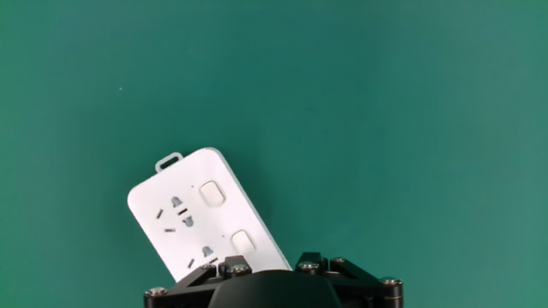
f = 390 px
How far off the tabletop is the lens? 0.306 m.
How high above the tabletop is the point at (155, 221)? 0.027 m.
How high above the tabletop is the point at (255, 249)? 0.026 m.
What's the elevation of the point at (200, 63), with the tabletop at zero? 0.000 m.
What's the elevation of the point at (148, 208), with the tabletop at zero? 0.028 m.
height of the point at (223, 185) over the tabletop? 0.027 m.
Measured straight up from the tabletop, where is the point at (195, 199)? 0.027 m.
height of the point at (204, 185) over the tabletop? 0.027 m.
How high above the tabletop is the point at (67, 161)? 0.000 m.
